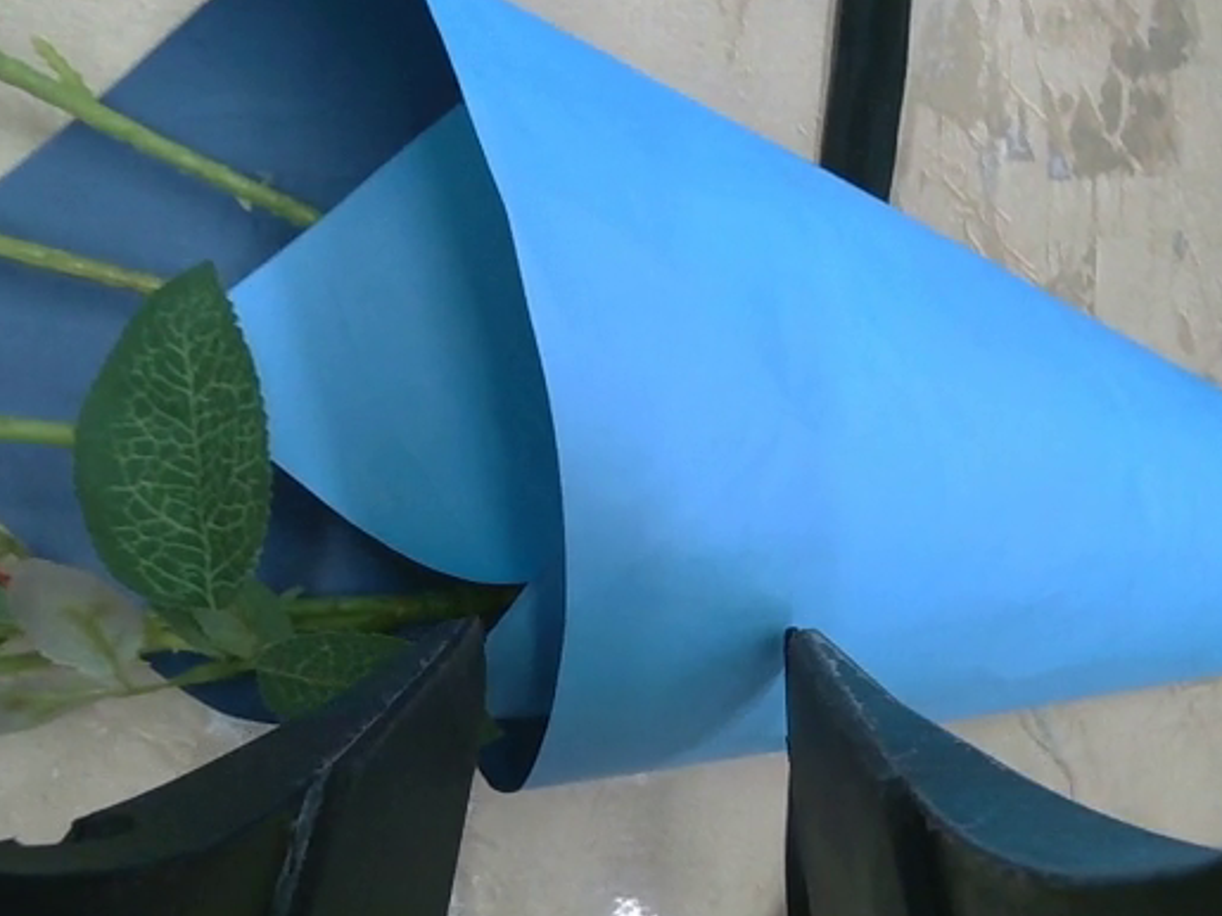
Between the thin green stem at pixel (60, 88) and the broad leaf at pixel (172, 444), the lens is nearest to the broad leaf.
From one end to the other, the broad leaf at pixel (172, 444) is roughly 4.9cm.
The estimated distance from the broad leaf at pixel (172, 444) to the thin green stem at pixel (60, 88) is 11.7cm.
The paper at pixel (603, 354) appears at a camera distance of 13.1cm.
